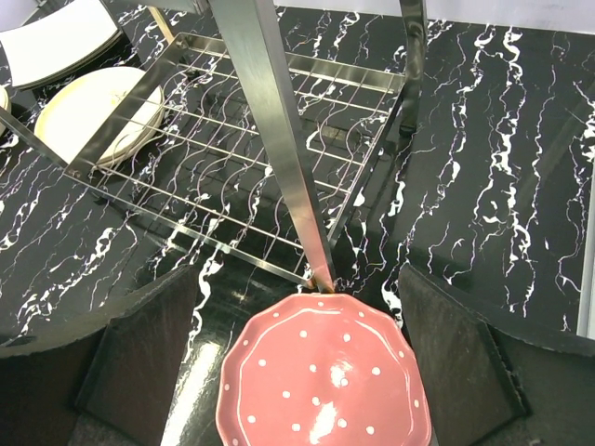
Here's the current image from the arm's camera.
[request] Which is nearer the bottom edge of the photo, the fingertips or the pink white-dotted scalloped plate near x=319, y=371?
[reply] the pink white-dotted scalloped plate near x=319, y=371
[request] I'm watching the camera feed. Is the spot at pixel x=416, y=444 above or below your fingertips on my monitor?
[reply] below
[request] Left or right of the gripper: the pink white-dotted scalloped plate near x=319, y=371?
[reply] right
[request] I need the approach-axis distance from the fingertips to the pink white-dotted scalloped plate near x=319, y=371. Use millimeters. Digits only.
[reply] 39
